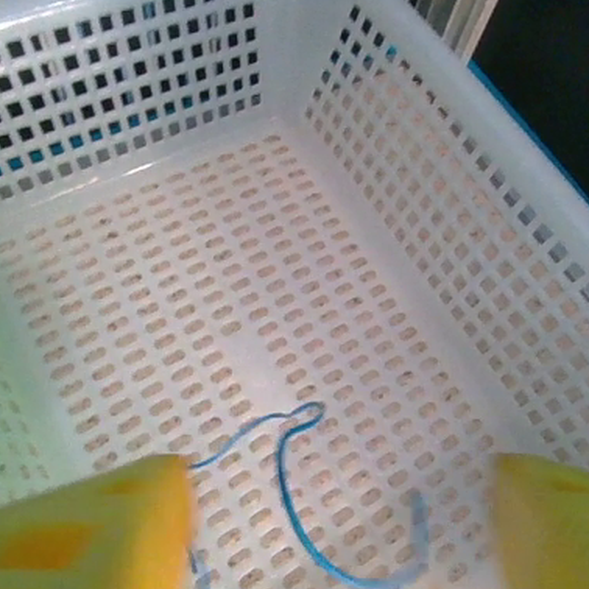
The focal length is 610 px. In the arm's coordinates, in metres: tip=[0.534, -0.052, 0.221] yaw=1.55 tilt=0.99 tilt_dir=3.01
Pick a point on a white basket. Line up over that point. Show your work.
White basket: pixel (251, 203)
Spot straight below the gripper: (265, 568)
Gap right in the picture ≈ -0.017 m
Gap up in the picture ≈ 0.186 m
Picture right, in the arm's axes = (cos(yaw), sin(yaw)) = (cos(1.55), sin(1.55)) = (0.021, 1.000)
Picture up, in the arm's axes = (-sin(yaw), cos(yaw)) = (-1.000, 0.021)
Move = gap right × picture right + gap up × picture up = -0.017 × (0.021, 1.000) + 0.186 × (-1.000, 0.021) = (-0.186, -0.013) m
Target = tip + move = (0.534, -0.052) + (-0.186, -0.013) = (0.348, -0.065) m
Length of the move = √((-0.186)² + (-0.013)²) = 0.186 m
Lined up before the move (within 0.02 m)? 0.186 ≥ 0.02, so no
